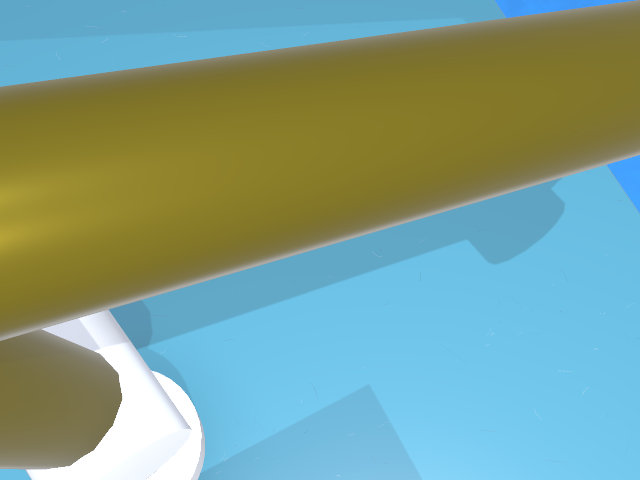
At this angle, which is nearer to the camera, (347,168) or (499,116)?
(347,168)

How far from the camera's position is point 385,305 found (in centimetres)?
48.6

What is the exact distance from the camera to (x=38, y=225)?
0.132 m

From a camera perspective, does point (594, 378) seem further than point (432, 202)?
Yes

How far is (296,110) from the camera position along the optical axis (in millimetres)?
159

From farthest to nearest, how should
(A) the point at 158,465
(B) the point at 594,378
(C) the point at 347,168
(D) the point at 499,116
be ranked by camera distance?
1. (B) the point at 594,378
2. (A) the point at 158,465
3. (D) the point at 499,116
4. (C) the point at 347,168

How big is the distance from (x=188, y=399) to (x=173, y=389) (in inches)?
0.39

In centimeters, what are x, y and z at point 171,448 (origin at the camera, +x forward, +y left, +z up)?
(32.9, 6.4, -9.0)

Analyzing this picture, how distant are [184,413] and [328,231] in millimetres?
275

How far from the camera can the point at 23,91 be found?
0.143m

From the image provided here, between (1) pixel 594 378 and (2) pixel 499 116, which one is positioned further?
(1) pixel 594 378

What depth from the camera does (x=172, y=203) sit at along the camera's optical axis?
0.475ft

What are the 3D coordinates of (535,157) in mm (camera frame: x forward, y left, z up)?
(199, -56, 21)

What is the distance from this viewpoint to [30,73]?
21.19 inches

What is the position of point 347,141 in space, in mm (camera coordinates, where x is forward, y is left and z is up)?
(164, -6, 21)

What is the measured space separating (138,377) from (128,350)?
0.047ft

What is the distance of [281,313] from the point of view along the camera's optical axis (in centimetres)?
48.0

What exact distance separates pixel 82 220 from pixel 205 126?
3.0 centimetres

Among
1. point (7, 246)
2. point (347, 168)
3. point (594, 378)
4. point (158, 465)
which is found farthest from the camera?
point (594, 378)

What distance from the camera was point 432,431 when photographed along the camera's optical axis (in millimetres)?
457

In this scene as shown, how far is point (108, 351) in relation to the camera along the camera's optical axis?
0.314 meters

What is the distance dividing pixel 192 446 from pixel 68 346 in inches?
6.31
